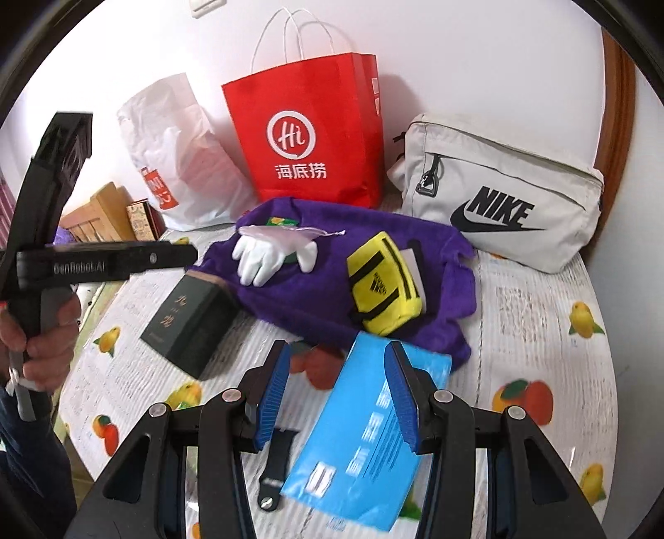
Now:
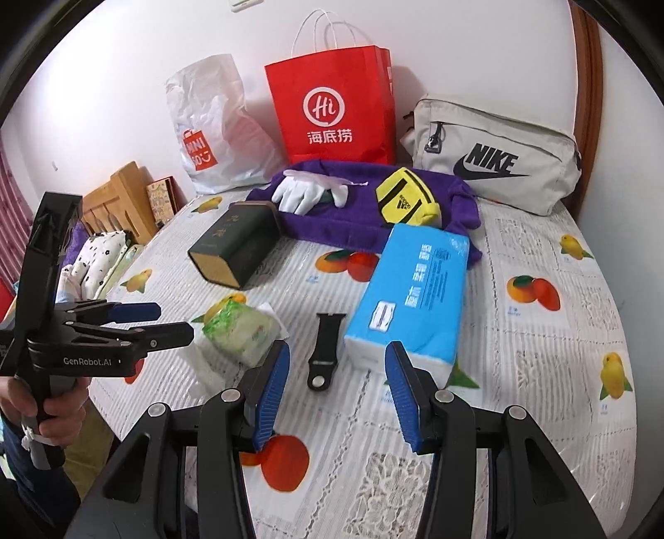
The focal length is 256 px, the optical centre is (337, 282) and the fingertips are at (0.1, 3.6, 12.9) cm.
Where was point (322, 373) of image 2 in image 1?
[271, 494]
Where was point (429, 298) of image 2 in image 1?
[376, 465]
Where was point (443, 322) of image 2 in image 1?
[387, 494]
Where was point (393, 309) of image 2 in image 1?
[332, 474]
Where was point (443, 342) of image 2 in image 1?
[382, 514]
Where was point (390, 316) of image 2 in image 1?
[328, 482]
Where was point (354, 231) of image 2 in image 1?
[314, 325]
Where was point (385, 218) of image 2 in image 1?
[356, 301]
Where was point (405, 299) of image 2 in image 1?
[348, 464]
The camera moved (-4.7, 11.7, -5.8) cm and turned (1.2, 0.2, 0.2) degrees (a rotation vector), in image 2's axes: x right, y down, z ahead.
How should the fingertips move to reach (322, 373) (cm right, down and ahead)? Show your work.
Match in image 1: (271, 494)
Lens distortion: too large to triangulate
Depth ~ 22.2 cm
Right of the camera ~ -1.3 cm
Down from the camera ~ 8.3 cm
Offset = (right, down, depth) - fingertips = (-1.3, 8.3, 22.2) - (0.1, 3.6, 12.9) = (-1.4, 4.7, 9.3) cm
Between the fingers? no
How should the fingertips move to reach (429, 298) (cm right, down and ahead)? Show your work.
Match in image 1: (376, 465)
Lens distortion: too large to triangulate
Depth ~ 19.7 cm
Right of the camera ~ 7.4 cm
Down from the camera ~ 1.3 cm
Offset = (right, down, depth) - fingertips = (7.4, 1.3, 19.7) - (0.1, 3.6, 12.9) = (7.3, -2.3, 6.8) cm
Between the fingers? no
